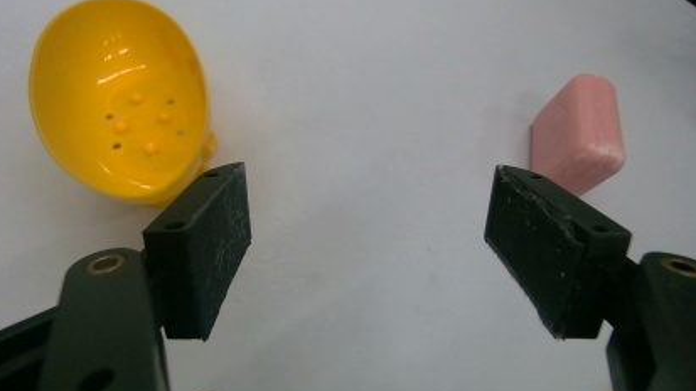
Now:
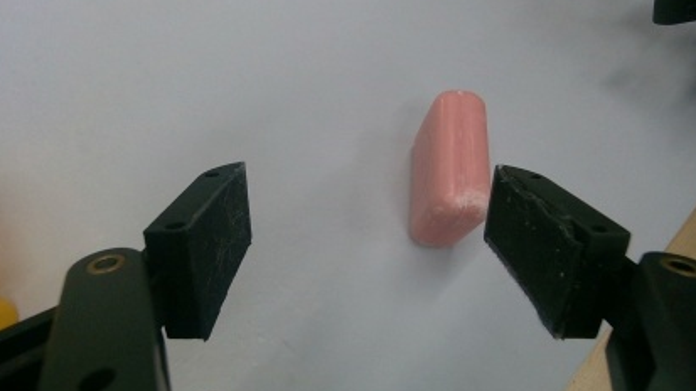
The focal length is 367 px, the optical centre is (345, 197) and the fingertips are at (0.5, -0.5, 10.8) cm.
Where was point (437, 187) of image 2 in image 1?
[578, 140]
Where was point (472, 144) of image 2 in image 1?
[608, 113]
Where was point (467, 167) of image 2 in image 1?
[605, 128]
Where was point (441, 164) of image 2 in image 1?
[581, 123]
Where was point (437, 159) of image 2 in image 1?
[577, 120]
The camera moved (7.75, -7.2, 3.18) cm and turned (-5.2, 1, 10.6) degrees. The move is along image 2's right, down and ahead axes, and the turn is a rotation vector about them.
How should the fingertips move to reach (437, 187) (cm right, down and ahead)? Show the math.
Same point in image 1: (578, 140)
Lens distortion: small
Corrected for the turn = (578, 140) rotated by (5.2, -1, -10.6) degrees = (557, 64)
Parallax in y = 64 − 187 = -123 px
Pixels from centre = 64 − 197 = -133 px
Depth = (focal length × move down − pixels from centre × move ahead) / parallax = (367 × (-7.2) − (-133) × 3.18) / (-123) = (-2642.4 − (-422.94)) / (-123) = -2219.46 / (-123) = 18.0 cm
Right of the camera = (x − centre x) × depth / focal length = (437 − 345) × 18.0 / 367 = 4.5 cm
Down from the camera = (y − centre y) × depth / focal length = (187 − 197) × 18.0 / 367 = -0.5 cm
From the fingertips = (right, down, depth) − fingertips = (4.5, -0.5, 18.0) − (0.5, -0.5, 10.8) = (4.0, 0.0, 7.2) cm
Between the fingers? no
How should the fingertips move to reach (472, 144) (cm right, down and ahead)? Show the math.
Same point in image 1: (608, 113)
Lens distortion: small
Corrected for the turn = (608, 113) rotated by (5.2, -1, -10.6) degrees = (583, 31)
Parallax in y = 31 − 144 = -113 px
Pixels from centre = 31 − 197 = -166 px
Depth = (focal length × move down − pixels from centre × move ahead) / parallax = (367 × (-7.2) − (-166) × 3.18) / (-113) = (-2642.4 − (-527.88)) / (-113) = -2114.52 / (-113) = 18.7 cm
Right of the camera = (x − centre x) × depth / focal length = (472 − 345) × 18.7 / 367 = 6.5 cm
Down from the camera = (y − centre y) × depth / focal length = (144 − 197) × 18.7 / 367 = -2.7 cm
From the fingertips = (right, down, depth) − fingertips = (6.5, -2.7, 18.7) − (0.5, -0.5, 10.8) = (6.0, -2.2, 7.9) cm
Between the fingers? no
